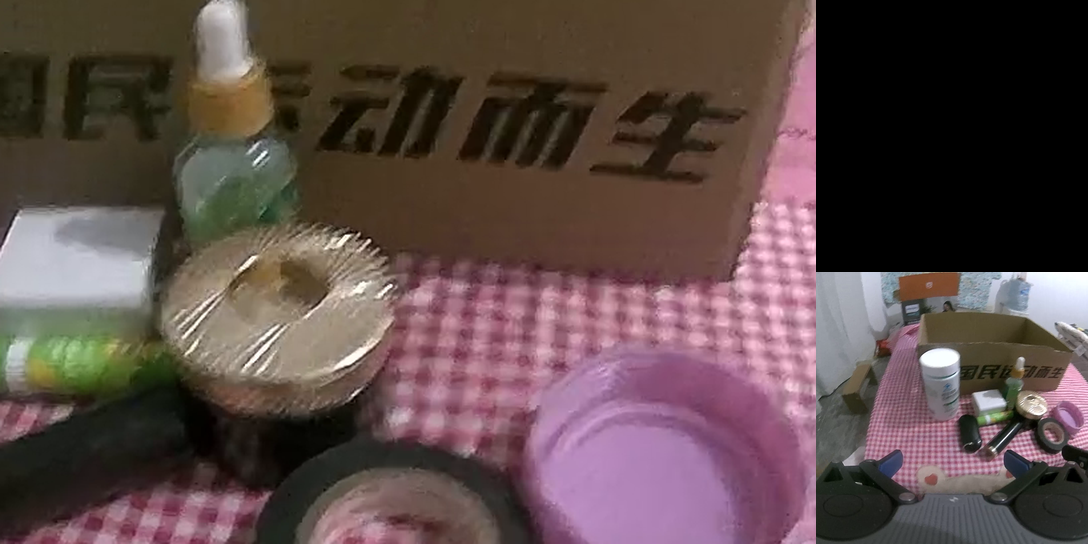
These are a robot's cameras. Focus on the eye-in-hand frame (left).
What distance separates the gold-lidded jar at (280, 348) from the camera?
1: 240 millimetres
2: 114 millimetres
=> 1
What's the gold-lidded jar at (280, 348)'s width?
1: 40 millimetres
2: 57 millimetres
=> 2
